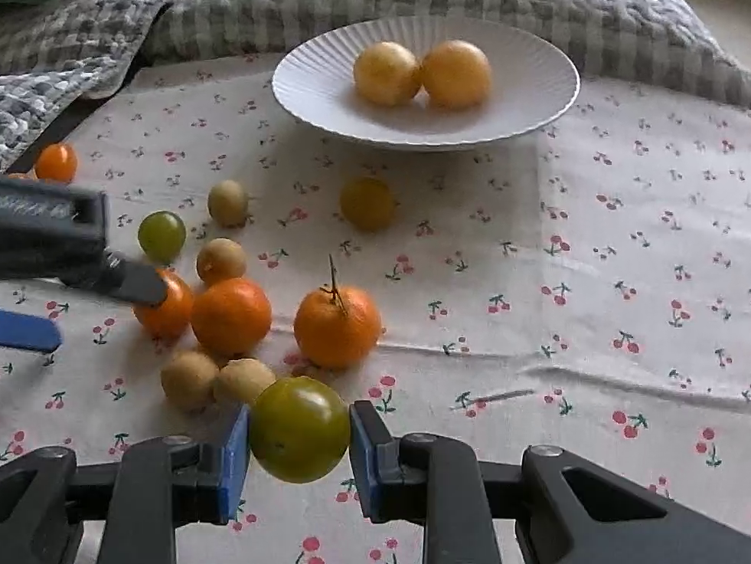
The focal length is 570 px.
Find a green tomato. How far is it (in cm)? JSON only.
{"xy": [164, 234], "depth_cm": 31.5}
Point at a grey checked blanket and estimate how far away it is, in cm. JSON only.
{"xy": [618, 22], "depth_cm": 39.2}
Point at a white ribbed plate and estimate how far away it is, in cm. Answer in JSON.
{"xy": [533, 74], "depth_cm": 36.2}
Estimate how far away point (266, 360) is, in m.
0.263
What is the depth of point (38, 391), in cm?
26.7
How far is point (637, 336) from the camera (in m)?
0.240
